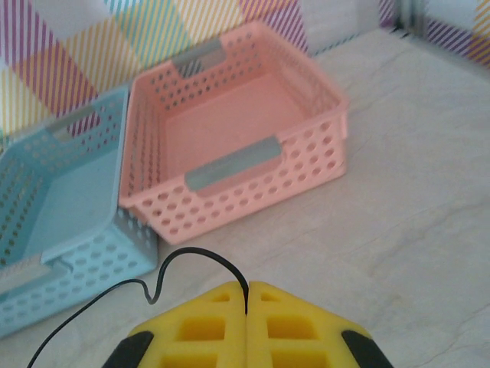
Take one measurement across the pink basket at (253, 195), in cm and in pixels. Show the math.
True size ≈ 20.8 cm
Edges: (122, 171), (332, 84)
Size in the image = √((332 − 122)² + (171 − 84)²) = 227 px
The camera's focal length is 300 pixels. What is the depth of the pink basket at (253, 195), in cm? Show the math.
Depth = focal length × true size / size in the image = 300 × 20.8 / 227 = 27.5 cm
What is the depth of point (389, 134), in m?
0.310
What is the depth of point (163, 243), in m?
0.317
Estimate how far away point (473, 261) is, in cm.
20.3
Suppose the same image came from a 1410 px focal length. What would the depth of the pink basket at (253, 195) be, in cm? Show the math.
Depth = focal length × true size / size in the image = 1410 × 20.8 / 227 = 129.2 cm
